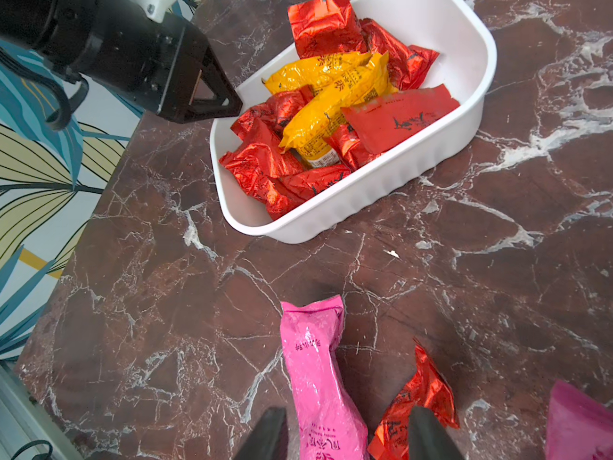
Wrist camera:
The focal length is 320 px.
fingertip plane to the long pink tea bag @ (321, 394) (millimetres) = 98
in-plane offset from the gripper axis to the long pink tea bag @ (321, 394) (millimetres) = 19 to the left and 109 down
